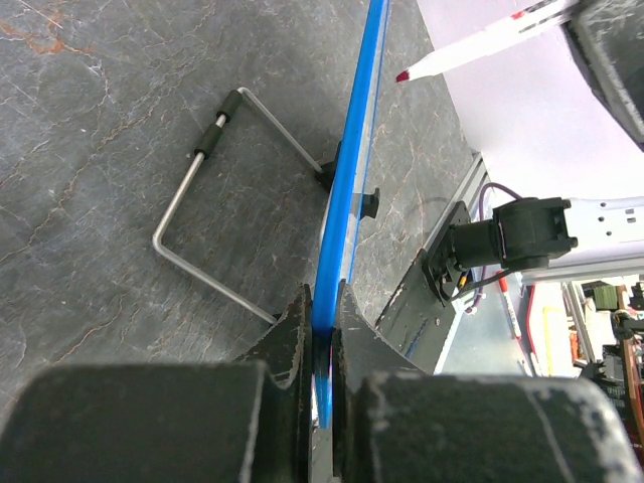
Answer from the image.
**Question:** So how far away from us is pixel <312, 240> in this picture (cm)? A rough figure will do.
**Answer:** 34 centimetres from the camera.

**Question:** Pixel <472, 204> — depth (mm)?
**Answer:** 692 millimetres, roughly.

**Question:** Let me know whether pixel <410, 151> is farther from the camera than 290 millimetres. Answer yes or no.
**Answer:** Yes.

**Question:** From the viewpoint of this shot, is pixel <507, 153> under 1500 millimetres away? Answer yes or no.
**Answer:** Yes.

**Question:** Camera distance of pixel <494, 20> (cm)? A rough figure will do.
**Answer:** 65 centimetres.

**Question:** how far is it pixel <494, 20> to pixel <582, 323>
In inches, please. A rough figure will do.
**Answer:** It's about 42 inches.

